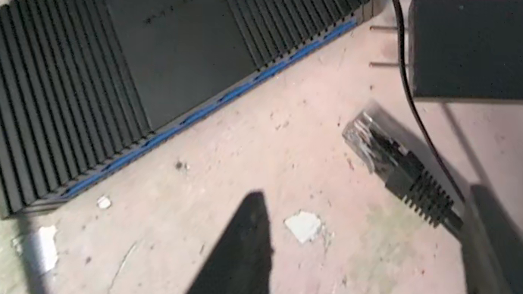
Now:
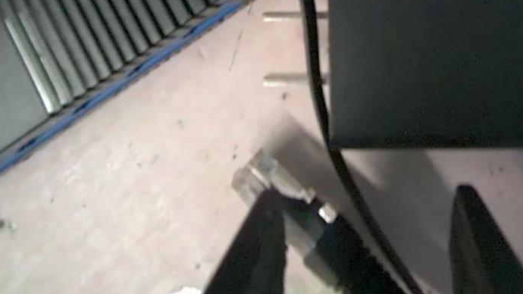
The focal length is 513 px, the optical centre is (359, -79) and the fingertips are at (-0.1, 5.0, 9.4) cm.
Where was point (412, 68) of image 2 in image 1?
[459, 52]
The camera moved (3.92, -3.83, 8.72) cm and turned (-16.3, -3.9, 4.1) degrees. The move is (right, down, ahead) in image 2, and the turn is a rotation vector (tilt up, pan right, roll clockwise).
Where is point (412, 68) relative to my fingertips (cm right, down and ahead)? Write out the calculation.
In image 1: (459, 52)
Lens distortion: small
Corrected for the turn = (459, 52) rotated by (16.3, 3.9, -4.1) degrees = (496, -104)
Shift in y = -104 − 68 = -172 px
Pixels from centre = -104 − (-79) = -25 px
Depth = (focal length × move down − pixels from centre × move ahead) / shift = (513 × (-3.83) − (-25) × 8.72) / (-172) = (-1964.79 − (-218)) / (-172) = -1746.79 / (-172) = 10.2 cm
Right of the camera ≈ 1.0 cm
Down from the camera ≈ 2.7 cm
Offset = (right, down, depth) − fingertips = (1.0, 2.7, 10.2) − (-0.1, 5.0, 9.4) = (1.1, -2.3, 0.8) cm
Between the fingers? no
